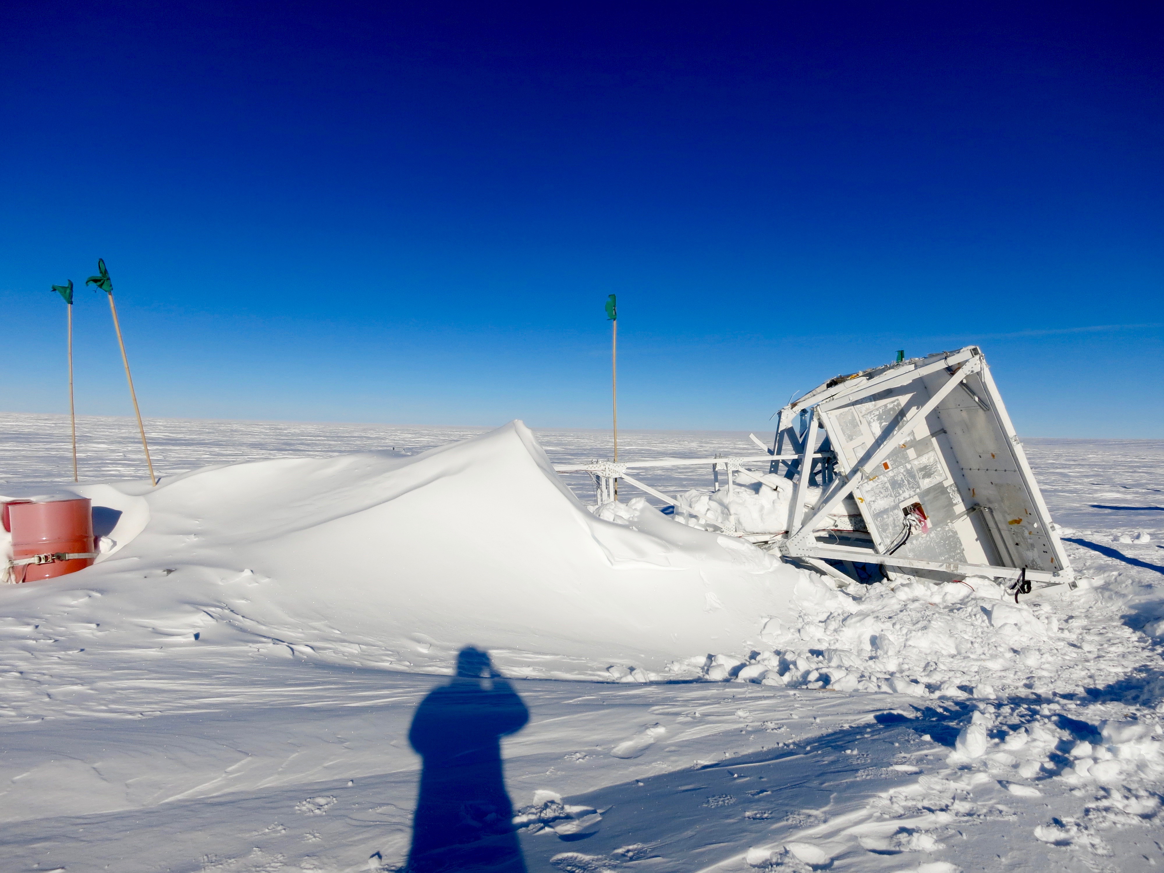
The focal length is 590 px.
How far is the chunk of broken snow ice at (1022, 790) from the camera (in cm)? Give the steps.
Edge pixels: (1004, 787), (1041, 795)
Actual span: about 17.0 cm
Span in pixels = sqrt((1041 - 1004)^2 + (795 - 787)^2) = 38 px
Depth = focal length * actual span / span in pixels = 590 * 17.0 / 38 = 263.9 cm
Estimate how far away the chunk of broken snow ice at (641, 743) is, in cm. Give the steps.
Edge pixels: (613, 756), (665, 727)
Actual span: about 30.3 cm
Span in pixels = sqrt((665 - 613)^2 + (756 - 727)^2) = 60 px
Depth = focal length * actual span / span in pixels = 590 * 30.3 / 60 = 297.9 cm
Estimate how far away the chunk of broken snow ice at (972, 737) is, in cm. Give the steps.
Edge pixels: (979, 711), (968, 759)
Actual span: about 24.0 cm
Span in pixels = sqrt((979 - 968)^2 + (759 - 711)^2) = 49 px
Depth = focal length * actual span / span in pixels = 590 * 24.0 / 49 = 289.0 cm
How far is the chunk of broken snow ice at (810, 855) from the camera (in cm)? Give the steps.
Edge pixels: (784, 846), (830, 861)
Actual span: about 17.5 cm
Span in pixels = sqrt((830 - 784)^2 + (861 - 846)^2) = 48 px
Depth = focal length * actual span / span in pixels = 590 * 17.5 / 48 = 215.1 cm
